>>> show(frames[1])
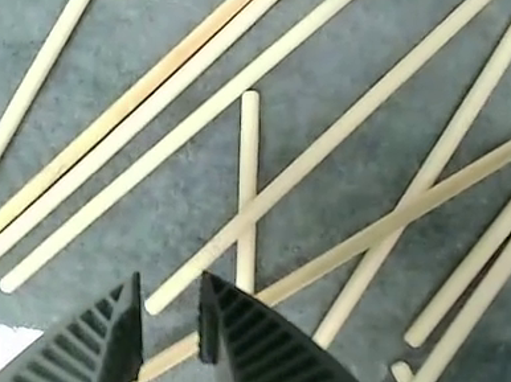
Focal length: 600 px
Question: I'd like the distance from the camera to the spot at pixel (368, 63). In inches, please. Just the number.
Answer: 7.7

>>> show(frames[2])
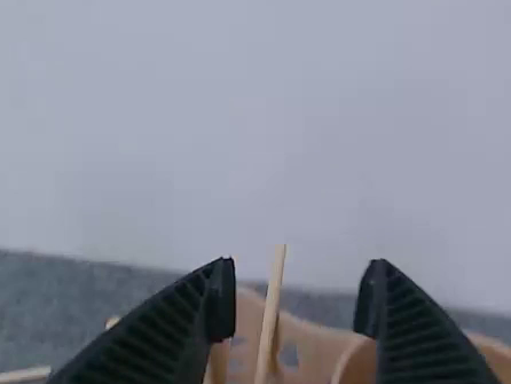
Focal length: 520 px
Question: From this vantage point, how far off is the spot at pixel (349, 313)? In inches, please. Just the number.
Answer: 17.4

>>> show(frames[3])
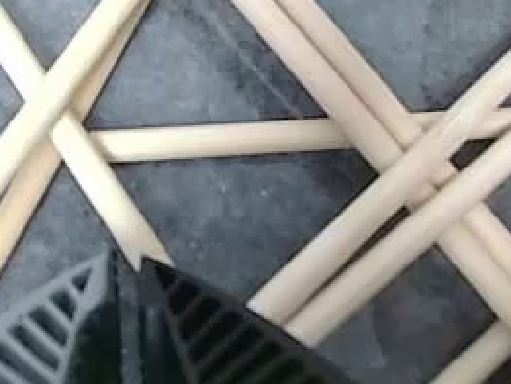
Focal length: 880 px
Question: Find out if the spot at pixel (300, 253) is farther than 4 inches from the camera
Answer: Yes

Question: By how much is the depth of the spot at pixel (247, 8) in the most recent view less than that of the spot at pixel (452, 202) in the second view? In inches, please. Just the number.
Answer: 10.5

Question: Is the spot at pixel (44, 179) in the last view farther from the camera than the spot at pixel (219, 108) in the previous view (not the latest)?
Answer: No

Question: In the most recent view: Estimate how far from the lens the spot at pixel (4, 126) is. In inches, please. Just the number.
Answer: 5.9

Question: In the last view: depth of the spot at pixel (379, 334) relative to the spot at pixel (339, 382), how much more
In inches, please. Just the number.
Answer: 2.2

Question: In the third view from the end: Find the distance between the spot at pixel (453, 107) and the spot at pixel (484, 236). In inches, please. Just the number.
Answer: 1.7

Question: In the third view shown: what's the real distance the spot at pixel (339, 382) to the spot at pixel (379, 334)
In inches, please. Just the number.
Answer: 2.2

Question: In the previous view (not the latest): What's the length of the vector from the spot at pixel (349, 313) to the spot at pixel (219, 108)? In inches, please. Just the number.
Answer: 8.0

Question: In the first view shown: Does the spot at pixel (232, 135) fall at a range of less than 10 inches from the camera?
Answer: Yes

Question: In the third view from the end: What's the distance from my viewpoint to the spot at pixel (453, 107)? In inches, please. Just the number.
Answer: 7.9

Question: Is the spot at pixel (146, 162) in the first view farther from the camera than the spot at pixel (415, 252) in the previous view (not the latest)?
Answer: No

